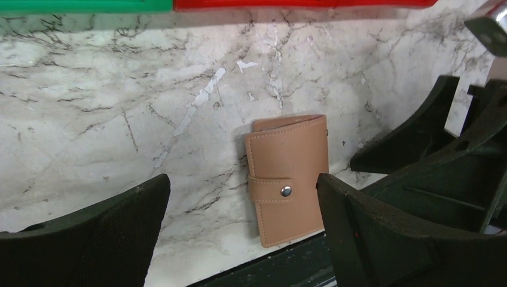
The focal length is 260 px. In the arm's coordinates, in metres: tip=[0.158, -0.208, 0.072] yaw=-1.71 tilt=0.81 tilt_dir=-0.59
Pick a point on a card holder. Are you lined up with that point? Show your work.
Card holder: at (286, 143)
Spot straight below the gripper: (211, 157)
Error right in the picture ≈ 0.056 m
Error up in the picture ≈ 0.010 m
Picture right, in the arm's axes = (cos(yaw), sin(yaw)) = (cos(-1.71), sin(-1.71)) = (-0.139, -0.990)
Picture up, in the arm's axes = (-sin(yaw), cos(yaw)) = (0.990, -0.139)
Move = error right × picture right + error up × picture up = 0.056 × (-0.139, -0.990) + 0.010 × (0.990, -0.139) = (0.002, -0.057) m
New position = tip + move = (0.158, -0.208) + (0.002, -0.057) = (0.160, -0.265) m
Distance to move = √(0.002² + (-0.057)²) = 0.057 m
Lined up (within 0.02 m)? 0.057 ≥ 0.02, so no
